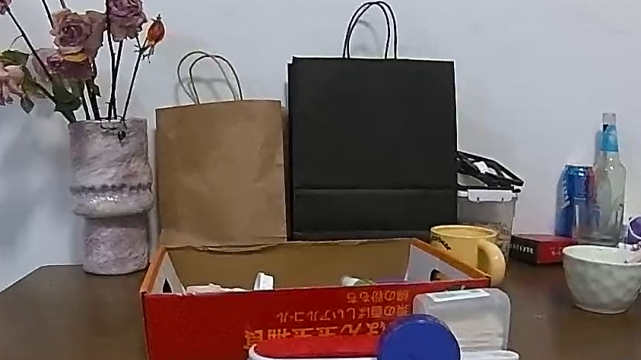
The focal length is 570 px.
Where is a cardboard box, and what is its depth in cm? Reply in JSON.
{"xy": [188, 330], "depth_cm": 49.2}
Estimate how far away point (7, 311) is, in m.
0.677
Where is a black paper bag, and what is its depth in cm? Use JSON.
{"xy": [370, 124], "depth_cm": 80.9}
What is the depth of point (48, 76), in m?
0.800
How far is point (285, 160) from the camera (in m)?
0.868
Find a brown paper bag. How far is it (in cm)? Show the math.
Pixel: (218, 151)
Edges: (155, 149), (283, 147)
Size in pixels = √((283 − 155)² + (149 − 147)²) = 128 px
Actual size ≈ 20.9 cm
Distance = focal length × actual size ÷ size in pixels = 570 × 20.9 ÷ 128 = 93.1 cm
